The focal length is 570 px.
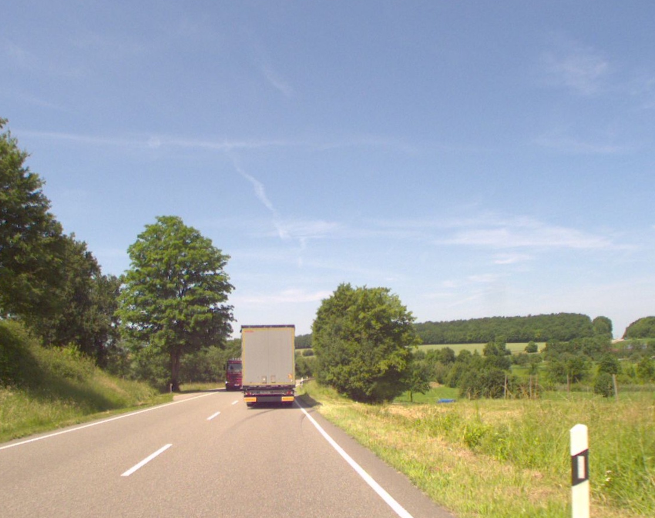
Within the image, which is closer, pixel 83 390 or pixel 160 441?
pixel 160 441

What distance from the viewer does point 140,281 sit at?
5828 cm

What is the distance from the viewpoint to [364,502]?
20.9 ft

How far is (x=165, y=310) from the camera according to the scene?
58338 millimetres

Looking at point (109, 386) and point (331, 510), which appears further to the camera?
point (109, 386)

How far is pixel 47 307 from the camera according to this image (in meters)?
26.3

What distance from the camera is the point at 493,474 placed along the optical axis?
8013mm

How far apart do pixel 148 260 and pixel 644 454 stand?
57.5 metres

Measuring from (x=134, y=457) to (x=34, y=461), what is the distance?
1817 mm

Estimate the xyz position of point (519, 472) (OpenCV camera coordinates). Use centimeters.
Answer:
(277, 306, 823)

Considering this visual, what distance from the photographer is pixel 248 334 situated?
25788 millimetres

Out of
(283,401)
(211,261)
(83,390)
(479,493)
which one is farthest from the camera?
(211,261)

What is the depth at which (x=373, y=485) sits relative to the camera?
24.1 feet

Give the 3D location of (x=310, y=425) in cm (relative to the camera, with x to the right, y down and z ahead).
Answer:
(-57, 491, 1657)

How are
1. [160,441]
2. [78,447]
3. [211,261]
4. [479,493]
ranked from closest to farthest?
[479,493] < [78,447] < [160,441] < [211,261]

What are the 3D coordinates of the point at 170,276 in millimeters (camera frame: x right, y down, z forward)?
(-17144, 1811, 60353)

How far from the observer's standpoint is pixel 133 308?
6020 cm

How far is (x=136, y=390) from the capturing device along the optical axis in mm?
43956

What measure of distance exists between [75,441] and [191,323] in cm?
4358

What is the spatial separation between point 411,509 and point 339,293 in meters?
54.9

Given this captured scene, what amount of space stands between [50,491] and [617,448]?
7.25 meters

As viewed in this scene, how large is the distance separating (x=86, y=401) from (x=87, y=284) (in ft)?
122

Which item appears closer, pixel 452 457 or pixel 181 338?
pixel 452 457
